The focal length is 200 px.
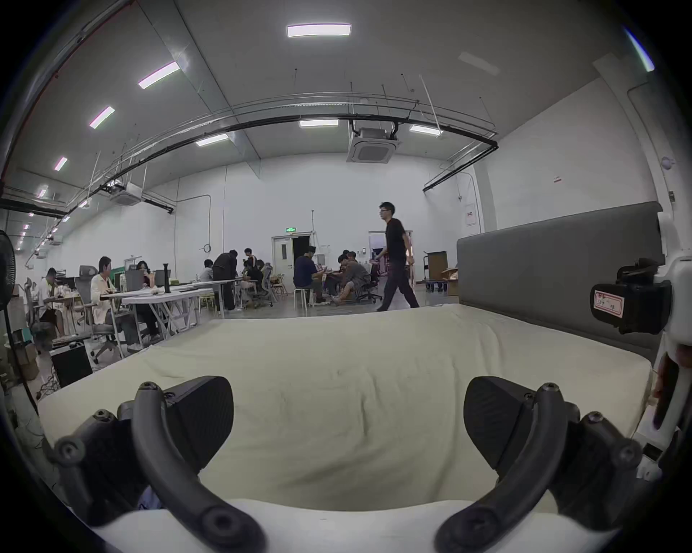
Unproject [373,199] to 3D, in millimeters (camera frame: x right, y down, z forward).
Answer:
(1026, -2907, 7259)

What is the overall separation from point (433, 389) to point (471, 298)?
3.579ft

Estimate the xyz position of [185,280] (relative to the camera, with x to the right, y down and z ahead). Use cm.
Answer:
(-640.7, 12.5, 656.0)

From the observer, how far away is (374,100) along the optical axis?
12.876ft

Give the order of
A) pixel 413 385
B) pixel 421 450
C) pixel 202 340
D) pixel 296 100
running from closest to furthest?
pixel 421 450
pixel 413 385
pixel 202 340
pixel 296 100

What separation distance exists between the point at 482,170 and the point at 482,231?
2575 millimetres

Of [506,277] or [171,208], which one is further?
[171,208]

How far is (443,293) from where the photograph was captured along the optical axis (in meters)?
5.27

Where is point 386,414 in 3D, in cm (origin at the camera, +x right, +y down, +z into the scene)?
(9.0, 30.7, 38.6)

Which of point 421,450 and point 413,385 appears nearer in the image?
point 421,450

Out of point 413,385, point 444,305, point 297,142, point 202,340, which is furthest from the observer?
point 297,142

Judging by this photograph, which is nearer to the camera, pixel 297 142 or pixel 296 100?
pixel 296 100

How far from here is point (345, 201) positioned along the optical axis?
7.17 metres

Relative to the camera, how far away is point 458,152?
19.717 ft

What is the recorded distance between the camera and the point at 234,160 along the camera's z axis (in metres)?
6.35

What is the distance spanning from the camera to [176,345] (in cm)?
77.2

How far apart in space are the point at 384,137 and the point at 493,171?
223.44 inches

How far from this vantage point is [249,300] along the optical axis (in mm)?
4502

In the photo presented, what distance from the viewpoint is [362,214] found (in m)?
7.24

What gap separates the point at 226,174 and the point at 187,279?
4.48 metres

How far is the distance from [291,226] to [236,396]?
7093 millimetres

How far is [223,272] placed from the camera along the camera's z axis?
3751 millimetres

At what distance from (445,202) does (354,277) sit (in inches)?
227.76
